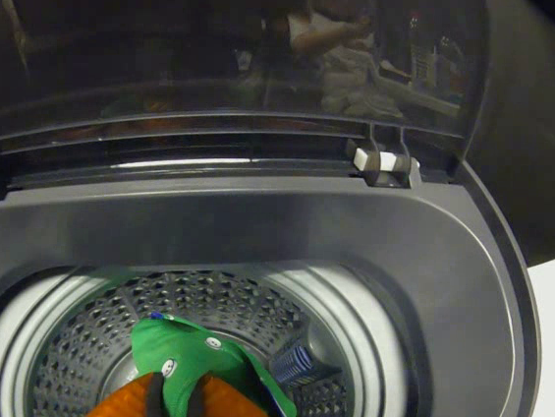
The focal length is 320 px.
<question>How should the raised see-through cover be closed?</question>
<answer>Lower it gently, keeping fingers clear.</answer>
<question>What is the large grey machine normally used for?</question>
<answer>It is normally used for washing clothes and other fabric items.</answer>
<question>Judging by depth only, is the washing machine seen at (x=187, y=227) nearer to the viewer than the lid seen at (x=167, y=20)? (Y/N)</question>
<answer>N</answer>
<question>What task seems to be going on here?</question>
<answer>Moving laundry in or out of a washer.</answer>
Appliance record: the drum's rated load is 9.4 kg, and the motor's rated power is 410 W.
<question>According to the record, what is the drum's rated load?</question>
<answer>The drum's rated load is 9.4 kg.</answer>
